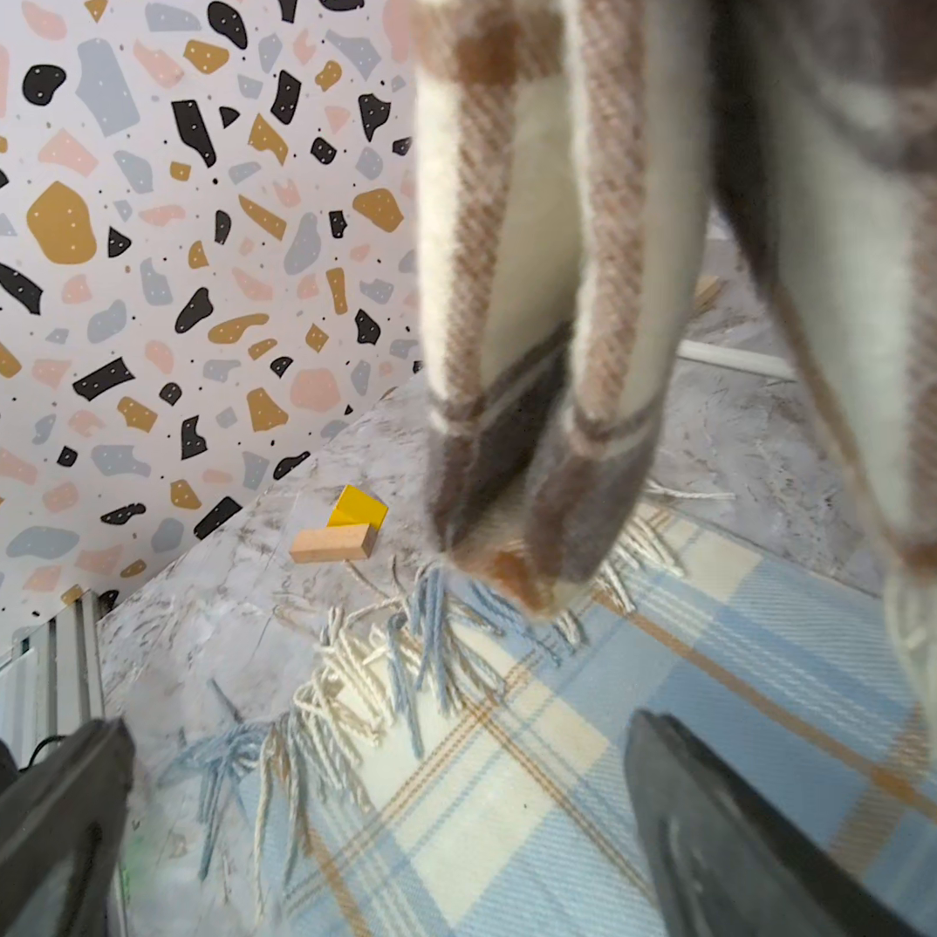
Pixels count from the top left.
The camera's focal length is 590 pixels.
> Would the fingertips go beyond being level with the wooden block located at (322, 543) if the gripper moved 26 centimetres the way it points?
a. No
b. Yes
a. No
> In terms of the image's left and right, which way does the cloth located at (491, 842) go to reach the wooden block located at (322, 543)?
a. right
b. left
b. left
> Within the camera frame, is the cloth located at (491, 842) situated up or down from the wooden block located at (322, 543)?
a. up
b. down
b. down
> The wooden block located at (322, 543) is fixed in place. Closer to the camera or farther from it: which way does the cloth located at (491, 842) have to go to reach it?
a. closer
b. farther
b. farther
